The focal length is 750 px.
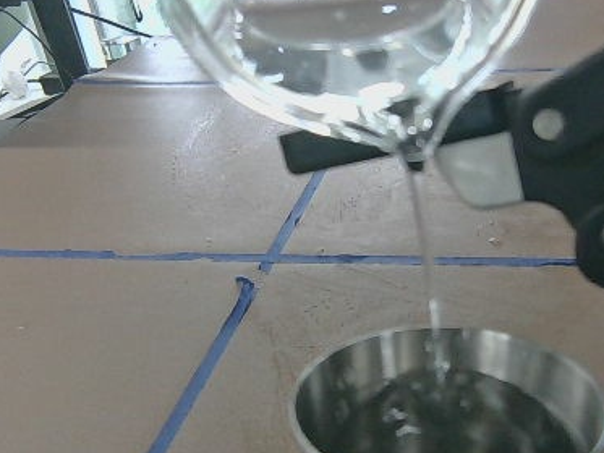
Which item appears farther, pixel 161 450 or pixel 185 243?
pixel 185 243

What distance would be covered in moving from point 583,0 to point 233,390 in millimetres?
868

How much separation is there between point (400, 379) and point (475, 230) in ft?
1.233

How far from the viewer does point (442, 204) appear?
0.598 meters

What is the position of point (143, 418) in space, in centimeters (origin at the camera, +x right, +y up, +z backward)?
(-8.9, -10.9, -43.7)

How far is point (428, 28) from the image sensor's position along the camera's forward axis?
0.120m

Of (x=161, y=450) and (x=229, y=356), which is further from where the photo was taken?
(x=229, y=356)

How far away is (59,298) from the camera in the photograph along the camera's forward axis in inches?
22.27

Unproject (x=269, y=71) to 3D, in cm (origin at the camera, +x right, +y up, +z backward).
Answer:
(-0.5, 2.5, -12.5)

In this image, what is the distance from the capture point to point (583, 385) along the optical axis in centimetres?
18.3

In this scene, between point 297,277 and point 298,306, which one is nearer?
point 298,306

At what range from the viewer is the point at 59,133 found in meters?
0.874

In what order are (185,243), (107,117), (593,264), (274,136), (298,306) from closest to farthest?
(593,264) < (298,306) < (185,243) < (274,136) < (107,117)

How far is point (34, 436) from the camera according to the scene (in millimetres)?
439

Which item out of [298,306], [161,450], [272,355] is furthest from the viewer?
[298,306]

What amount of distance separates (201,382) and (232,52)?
35.6 centimetres

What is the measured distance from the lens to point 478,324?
0.455 m

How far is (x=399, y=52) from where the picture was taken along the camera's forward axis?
0.397 ft

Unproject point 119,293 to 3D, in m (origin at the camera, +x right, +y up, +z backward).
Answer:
(-0.131, -0.049, -0.559)

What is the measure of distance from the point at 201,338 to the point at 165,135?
1.243ft

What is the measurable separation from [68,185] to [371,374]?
23.61 inches

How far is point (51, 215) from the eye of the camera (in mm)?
692

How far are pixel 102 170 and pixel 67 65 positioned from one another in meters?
0.408
